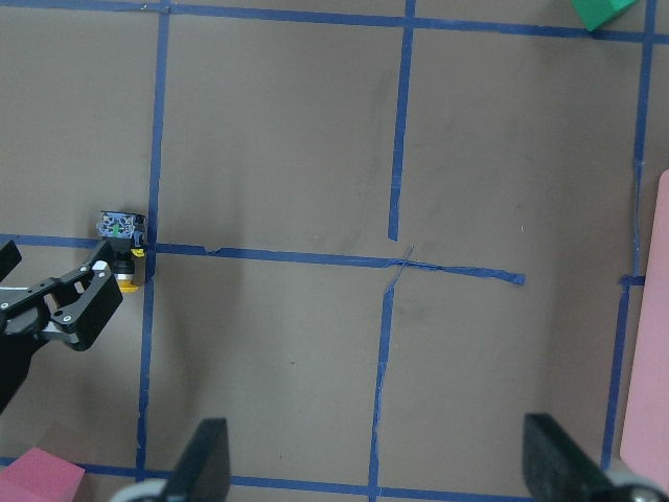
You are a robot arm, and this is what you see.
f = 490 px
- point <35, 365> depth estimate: 50.1 centimeters
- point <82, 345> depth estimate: 36.4 centimeters
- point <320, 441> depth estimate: 49.7 centimeters
